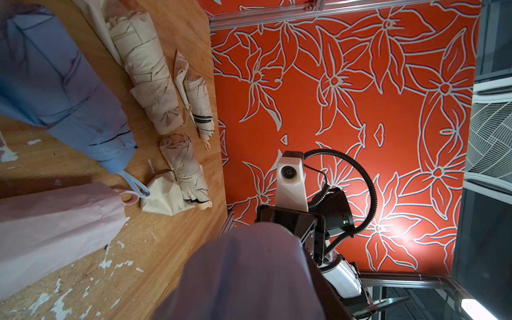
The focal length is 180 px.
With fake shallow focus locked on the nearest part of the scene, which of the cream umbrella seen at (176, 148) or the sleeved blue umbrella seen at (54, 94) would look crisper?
the sleeved blue umbrella
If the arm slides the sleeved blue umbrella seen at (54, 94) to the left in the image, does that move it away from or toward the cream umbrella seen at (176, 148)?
away from
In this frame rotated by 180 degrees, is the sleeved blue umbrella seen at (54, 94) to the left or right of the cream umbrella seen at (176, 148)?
right
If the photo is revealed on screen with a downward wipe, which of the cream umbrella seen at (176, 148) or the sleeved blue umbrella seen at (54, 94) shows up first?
the sleeved blue umbrella
